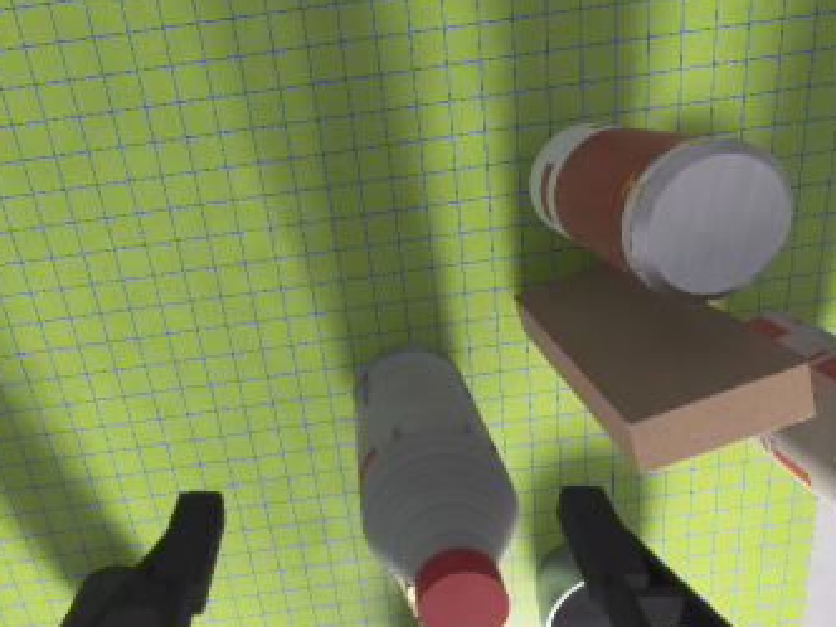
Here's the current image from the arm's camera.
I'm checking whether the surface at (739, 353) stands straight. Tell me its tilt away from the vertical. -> 0 degrees
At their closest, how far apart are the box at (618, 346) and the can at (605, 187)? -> 1.8 centimeters
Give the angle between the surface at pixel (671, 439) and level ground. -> 0 degrees
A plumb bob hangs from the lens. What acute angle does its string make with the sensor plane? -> 72 degrees
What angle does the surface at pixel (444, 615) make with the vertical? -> 90 degrees
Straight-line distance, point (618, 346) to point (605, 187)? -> 6.2 centimeters
